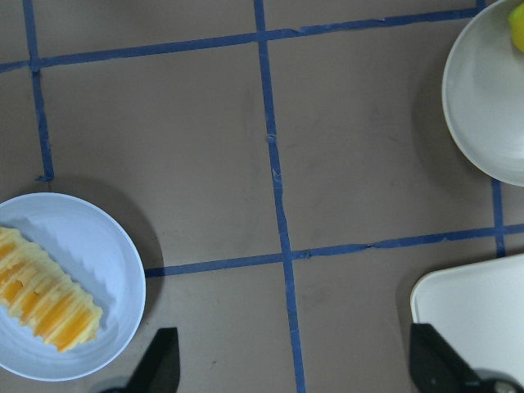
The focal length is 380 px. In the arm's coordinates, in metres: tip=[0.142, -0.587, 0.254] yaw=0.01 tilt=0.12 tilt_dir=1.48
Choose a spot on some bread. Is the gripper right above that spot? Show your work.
Bread: at (38, 295)
Spot straight below the gripper: (272, 249)
Offset right in the picture ≈ -0.233 m
Offset up in the picture ≈ -0.035 m
Picture right, in the arm's axes = (cos(yaw), sin(yaw)) = (cos(0.01), sin(0.01)) = (1.000, 0.010)
Picture up, in the arm's axes = (-sin(yaw), cos(yaw)) = (-0.010, 1.000)
Move = offset right · picture right + offset up · picture up = -0.233 · (1.000, 0.010) + (-0.035) · (-0.010, 1.000) = (-0.233, -0.037) m
Goal = tip + move = (0.142, -0.587) + (-0.233, -0.037) = (-0.091, -0.624) m
Distance to move = √((-0.233)² + (-0.037)²) = 0.236 m
Lined up (within 0.02 m)? 0.236 ≥ 0.02, so no
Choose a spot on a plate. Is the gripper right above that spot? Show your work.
Plate: at (92, 247)
Spot straight below the gripper: (272, 249)
Offset right in the picture ≈ -0.197 m
Offset up in the picture ≈ 0.006 m
Picture right, in the arm's axes = (cos(yaw), sin(yaw)) = (cos(0.01), sin(0.01)) = (1.000, 0.010)
Picture up, in the arm's axes = (-sin(yaw), cos(yaw)) = (-0.010, 1.000)
Move = offset right · picture right + offset up · picture up = -0.197 · (1.000, 0.010) + 0.006 · (-0.010, 1.000) = (-0.197, 0.004) m
Goal = tip + move = (0.142, -0.587) + (-0.197, 0.004) = (-0.055, -0.583) m
Distance to move = √((-0.197)² + 0.004²) = 0.197 m
Lined up (within 0.02 m)? 0.197 ≥ 0.02, so no
